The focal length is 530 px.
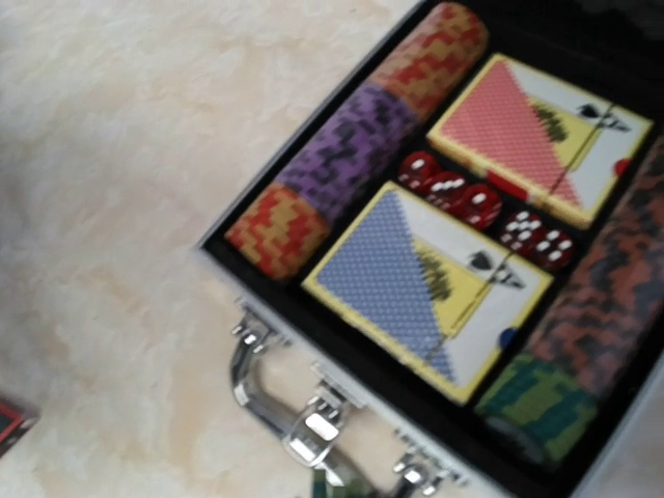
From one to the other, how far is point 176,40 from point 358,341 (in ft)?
0.95

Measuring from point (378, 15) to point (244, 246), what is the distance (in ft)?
0.66

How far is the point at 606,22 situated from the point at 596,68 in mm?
24

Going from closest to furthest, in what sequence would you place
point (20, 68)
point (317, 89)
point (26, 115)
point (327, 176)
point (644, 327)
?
1. point (644, 327)
2. point (327, 176)
3. point (317, 89)
4. point (26, 115)
5. point (20, 68)

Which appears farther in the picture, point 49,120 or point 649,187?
point 49,120

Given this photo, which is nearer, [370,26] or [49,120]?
[370,26]

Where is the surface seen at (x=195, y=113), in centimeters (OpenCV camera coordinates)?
(-8.9, -9.1, 34.5)

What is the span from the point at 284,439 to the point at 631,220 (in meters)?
0.17

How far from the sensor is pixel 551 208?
0.23m

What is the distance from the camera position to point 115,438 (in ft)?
0.86

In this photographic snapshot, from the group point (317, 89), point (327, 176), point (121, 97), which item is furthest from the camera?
point (121, 97)

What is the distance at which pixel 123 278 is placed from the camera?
304mm

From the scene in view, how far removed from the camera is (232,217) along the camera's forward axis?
26.0cm

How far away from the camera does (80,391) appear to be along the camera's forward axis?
0.915 ft

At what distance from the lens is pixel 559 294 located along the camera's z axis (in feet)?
0.67

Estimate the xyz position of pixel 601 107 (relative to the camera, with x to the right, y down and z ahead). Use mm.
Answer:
(134, -69, 237)

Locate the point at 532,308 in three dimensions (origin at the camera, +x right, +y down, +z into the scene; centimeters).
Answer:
(8.5, 2.5, 21.0)

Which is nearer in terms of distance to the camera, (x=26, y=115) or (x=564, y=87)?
(x=564, y=87)

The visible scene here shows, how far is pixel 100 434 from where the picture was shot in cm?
26.4

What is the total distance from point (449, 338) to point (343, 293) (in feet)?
0.17

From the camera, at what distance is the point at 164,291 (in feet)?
0.96

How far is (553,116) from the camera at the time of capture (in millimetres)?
243

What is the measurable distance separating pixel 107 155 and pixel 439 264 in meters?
0.25
